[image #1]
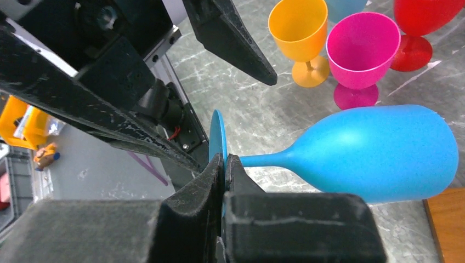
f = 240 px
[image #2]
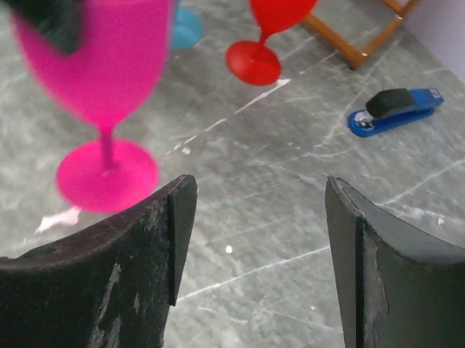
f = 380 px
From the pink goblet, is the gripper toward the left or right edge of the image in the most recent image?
Right.

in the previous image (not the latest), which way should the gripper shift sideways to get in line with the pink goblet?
Right.

